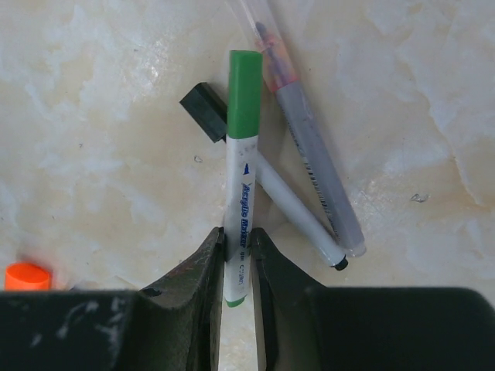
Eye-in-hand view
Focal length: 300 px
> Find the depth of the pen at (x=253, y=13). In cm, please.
12.0 cm.
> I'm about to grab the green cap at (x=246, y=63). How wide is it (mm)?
My estimate is 12 mm.
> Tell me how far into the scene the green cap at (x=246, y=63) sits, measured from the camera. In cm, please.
The depth is 10.5 cm.
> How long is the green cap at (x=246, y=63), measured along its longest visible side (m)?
I'd put the green cap at (x=246, y=63) at 0.030 m.
